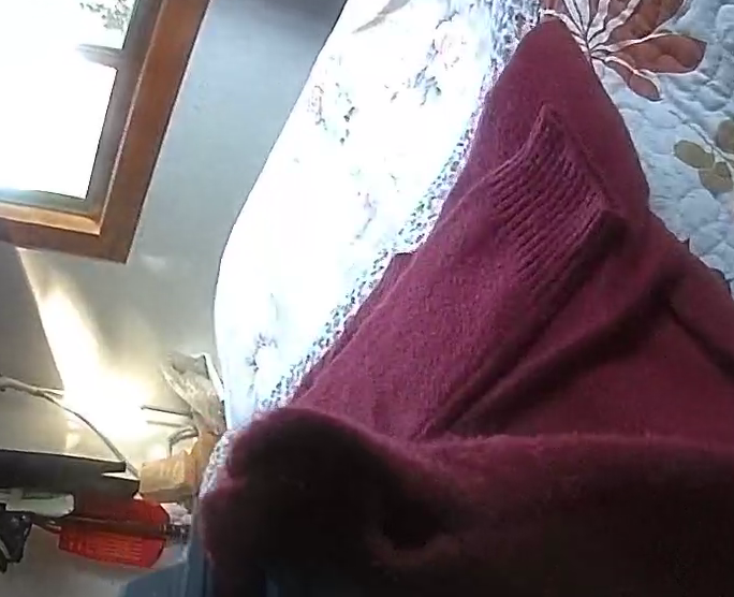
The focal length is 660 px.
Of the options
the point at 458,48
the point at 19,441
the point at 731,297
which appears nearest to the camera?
the point at 731,297

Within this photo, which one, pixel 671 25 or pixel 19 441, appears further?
pixel 19 441

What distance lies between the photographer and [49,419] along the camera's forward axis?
2818 mm

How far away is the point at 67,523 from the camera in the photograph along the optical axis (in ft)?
7.741

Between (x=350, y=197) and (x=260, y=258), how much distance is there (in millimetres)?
458

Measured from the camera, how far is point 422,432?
0.385 meters

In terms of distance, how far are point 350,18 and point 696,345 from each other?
111.4 cm

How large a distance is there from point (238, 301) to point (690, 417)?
4.775 ft

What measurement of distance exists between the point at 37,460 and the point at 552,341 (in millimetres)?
2378

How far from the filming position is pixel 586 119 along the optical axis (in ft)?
1.106

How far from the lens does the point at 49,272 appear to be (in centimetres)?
251.3

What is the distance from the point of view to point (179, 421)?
125.55 inches

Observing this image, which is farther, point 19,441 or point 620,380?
point 19,441

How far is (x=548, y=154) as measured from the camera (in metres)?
0.351

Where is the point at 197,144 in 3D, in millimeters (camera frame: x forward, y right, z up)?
(2205, -571, 543)

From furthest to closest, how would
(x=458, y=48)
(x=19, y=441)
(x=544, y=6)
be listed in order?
1. (x=19, y=441)
2. (x=458, y=48)
3. (x=544, y=6)

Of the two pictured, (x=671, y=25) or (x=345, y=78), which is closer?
(x=671, y=25)

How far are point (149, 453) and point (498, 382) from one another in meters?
2.979

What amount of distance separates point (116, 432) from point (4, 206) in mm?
1250

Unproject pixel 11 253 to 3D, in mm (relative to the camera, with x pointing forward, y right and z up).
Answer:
(2378, -1413, 204)

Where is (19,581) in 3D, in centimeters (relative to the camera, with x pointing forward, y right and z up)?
(228.8, -141.4, -117.8)

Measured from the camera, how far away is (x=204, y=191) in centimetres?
235.4

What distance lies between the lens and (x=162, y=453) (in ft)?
10.059
